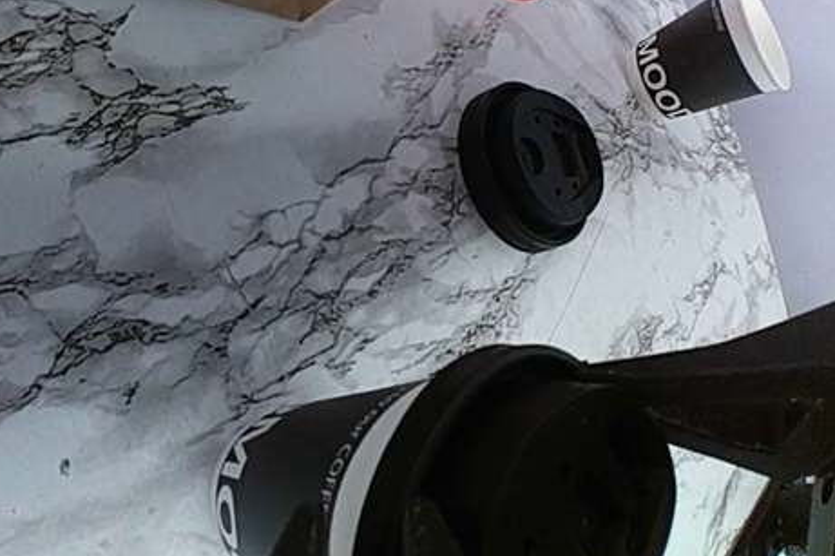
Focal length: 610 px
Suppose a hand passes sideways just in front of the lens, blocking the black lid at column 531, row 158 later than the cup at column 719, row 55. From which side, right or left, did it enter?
right
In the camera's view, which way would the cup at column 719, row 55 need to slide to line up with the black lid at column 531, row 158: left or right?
left
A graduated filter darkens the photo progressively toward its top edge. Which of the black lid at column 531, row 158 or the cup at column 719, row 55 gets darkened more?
the cup
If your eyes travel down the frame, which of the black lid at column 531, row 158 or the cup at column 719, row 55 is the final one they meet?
the black lid
